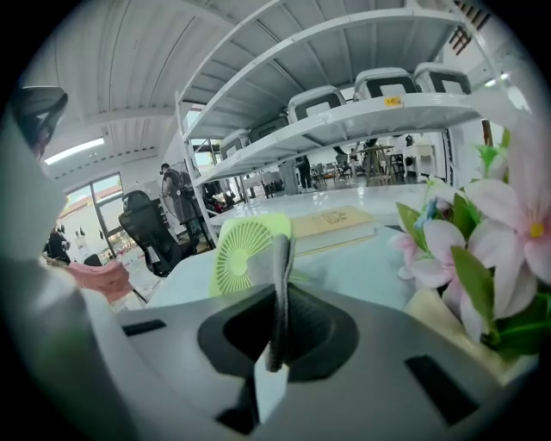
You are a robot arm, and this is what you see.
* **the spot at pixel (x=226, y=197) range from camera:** 454.3 centimetres
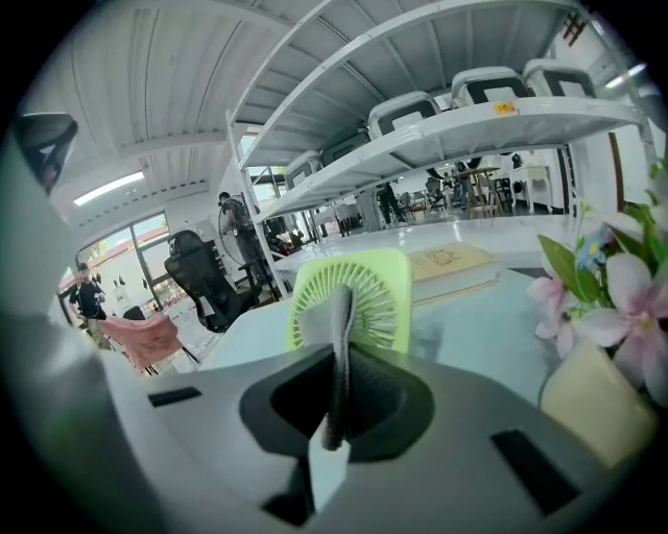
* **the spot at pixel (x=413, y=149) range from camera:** 51.4 centimetres
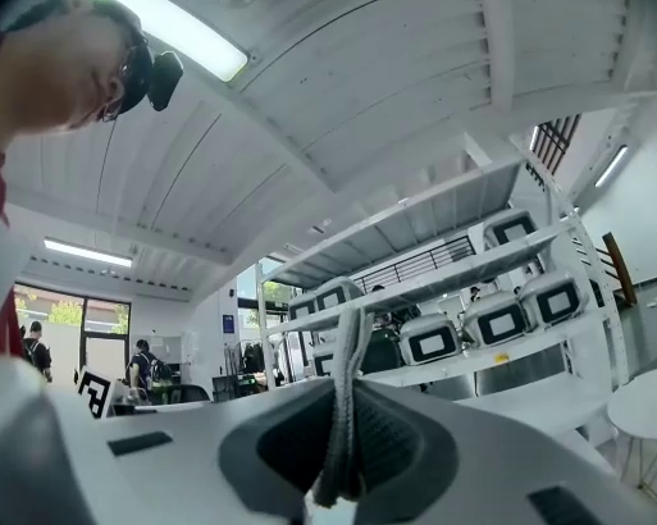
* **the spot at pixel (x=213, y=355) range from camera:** 363.8 centimetres
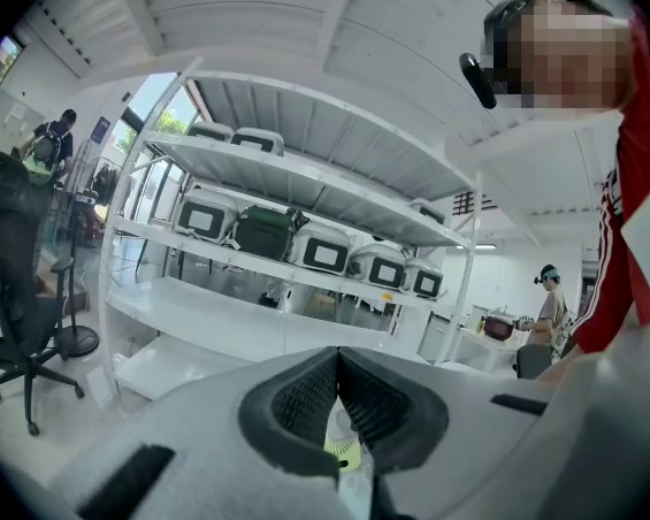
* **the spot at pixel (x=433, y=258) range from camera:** 132.4 centimetres
